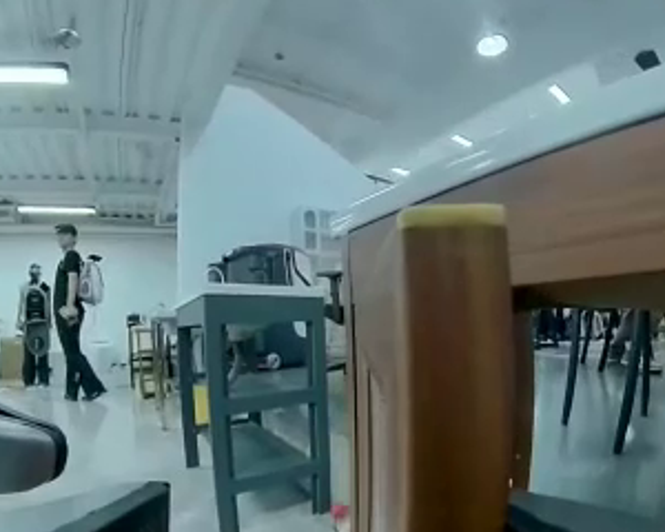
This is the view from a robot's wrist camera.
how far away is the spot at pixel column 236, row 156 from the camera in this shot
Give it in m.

3.50 meters.

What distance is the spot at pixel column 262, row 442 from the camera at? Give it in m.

1.18 meters.

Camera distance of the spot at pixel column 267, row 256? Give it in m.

2.69 meters.

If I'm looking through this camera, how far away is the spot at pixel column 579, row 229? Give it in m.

0.15 meters.

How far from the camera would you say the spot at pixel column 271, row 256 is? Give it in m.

2.71 meters.

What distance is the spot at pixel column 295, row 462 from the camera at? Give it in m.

0.97 meters.

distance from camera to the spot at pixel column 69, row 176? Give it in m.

3.81 meters.

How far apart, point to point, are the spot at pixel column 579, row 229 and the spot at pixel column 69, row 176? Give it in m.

5.34 meters.

